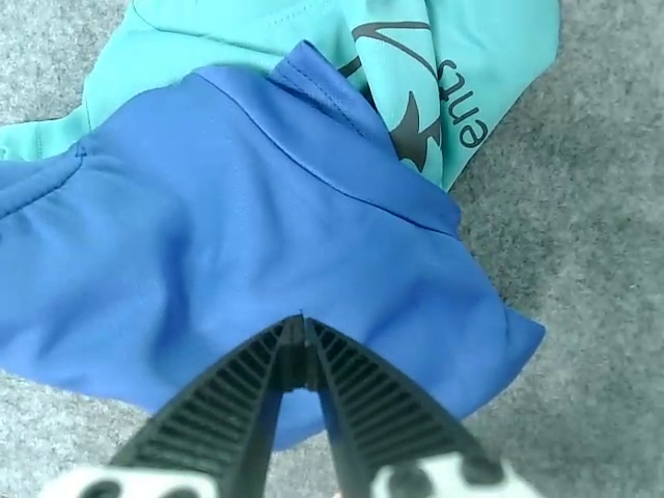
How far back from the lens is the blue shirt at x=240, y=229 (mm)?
approximately 163 mm

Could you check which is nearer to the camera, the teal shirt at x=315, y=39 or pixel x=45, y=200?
pixel x=45, y=200

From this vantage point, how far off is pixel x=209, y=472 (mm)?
approximately 77 mm

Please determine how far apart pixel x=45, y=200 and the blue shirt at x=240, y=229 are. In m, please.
approximately 0.062 m

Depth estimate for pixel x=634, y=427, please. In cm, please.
approximately 24.7 cm

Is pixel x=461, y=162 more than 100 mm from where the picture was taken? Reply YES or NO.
YES

